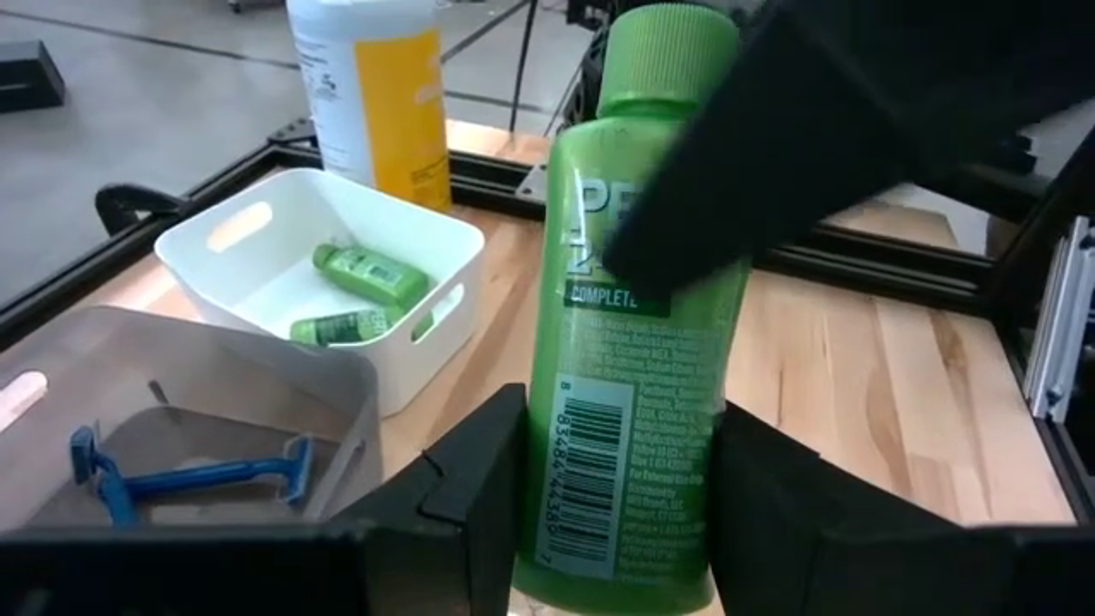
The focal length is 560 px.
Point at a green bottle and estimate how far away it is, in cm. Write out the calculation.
Position in the image: (628, 361)
Edges: (539, 300), (735, 317)
Size in the image = sqrt((735 - 539)**2 + (317 - 300)**2) = 197 px
Physical size ~ 3.1 cm
Depth = focal length * physical size / size in the image = 560 * 3.1 / 197 = 8.8 cm
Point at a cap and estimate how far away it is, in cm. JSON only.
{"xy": [671, 52], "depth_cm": 8.4}
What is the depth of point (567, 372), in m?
0.085
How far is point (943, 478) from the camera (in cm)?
36.3
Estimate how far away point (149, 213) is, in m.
0.492
